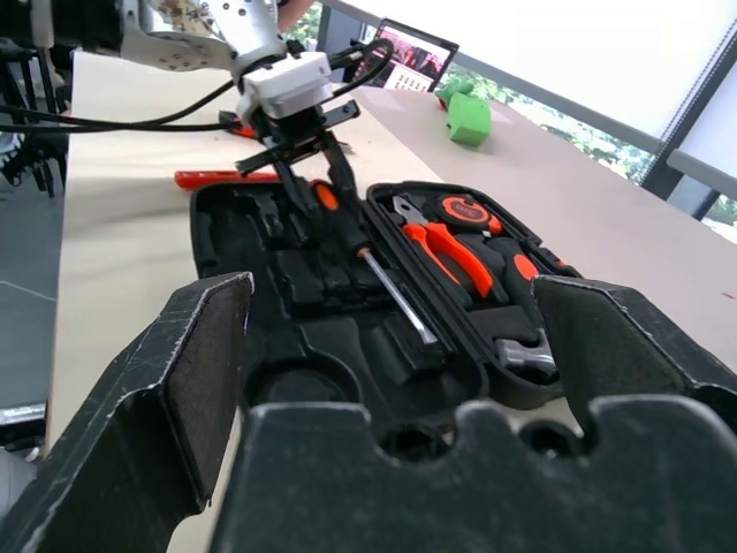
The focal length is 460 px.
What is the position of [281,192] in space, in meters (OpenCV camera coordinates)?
(-0.068, -0.066, 0.373)

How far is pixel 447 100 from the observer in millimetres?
728

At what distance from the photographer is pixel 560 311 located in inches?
3.62

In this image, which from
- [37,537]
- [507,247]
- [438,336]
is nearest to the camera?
[37,537]

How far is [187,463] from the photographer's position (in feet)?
0.209

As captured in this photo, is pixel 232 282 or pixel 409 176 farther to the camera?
pixel 409 176

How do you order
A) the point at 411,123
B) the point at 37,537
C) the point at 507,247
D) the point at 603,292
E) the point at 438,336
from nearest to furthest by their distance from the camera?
the point at 37,537
the point at 603,292
the point at 438,336
the point at 507,247
the point at 411,123

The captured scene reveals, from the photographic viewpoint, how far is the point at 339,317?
30.0cm

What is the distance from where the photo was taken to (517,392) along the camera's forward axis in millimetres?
274

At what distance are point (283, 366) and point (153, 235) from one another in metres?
0.163

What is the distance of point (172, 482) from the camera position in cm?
6.3

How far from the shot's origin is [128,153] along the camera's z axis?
424 mm

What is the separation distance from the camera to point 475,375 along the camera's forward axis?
0.861ft

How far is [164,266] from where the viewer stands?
12.30 inches

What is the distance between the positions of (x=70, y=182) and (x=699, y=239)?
680mm

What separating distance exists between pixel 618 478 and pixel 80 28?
359 millimetres

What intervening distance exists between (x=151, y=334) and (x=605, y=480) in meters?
0.060

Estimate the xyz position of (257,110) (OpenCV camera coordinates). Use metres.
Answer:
(-0.076, -0.117, 0.325)

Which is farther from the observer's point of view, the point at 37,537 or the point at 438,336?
the point at 438,336

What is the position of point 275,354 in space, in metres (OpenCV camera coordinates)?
(-0.049, 0.044, 0.250)

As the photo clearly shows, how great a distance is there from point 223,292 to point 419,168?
0.481m

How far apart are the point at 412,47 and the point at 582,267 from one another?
30.59 inches
